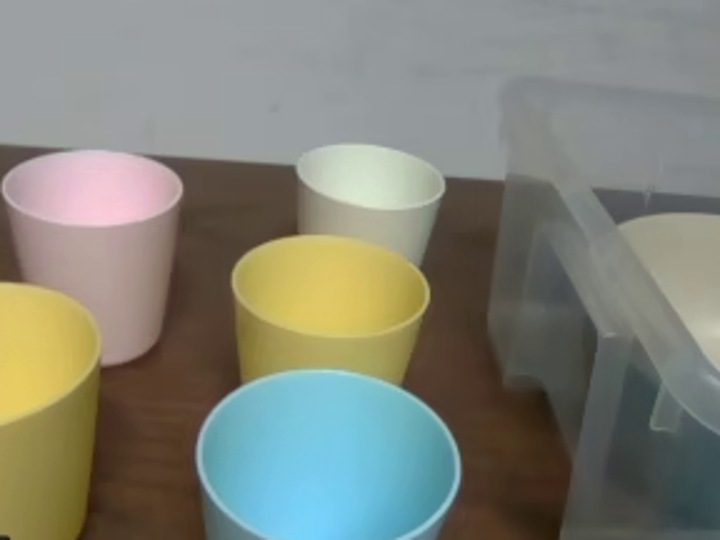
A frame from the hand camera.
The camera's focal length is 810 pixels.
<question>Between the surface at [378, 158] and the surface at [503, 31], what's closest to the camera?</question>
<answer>surface at [378, 158]</answer>
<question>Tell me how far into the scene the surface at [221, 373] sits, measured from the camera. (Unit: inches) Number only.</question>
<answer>15.5</answer>
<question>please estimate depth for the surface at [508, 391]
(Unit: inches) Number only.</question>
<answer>16.1</answer>
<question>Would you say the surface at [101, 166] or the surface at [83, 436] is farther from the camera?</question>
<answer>surface at [101, 166]</answer>
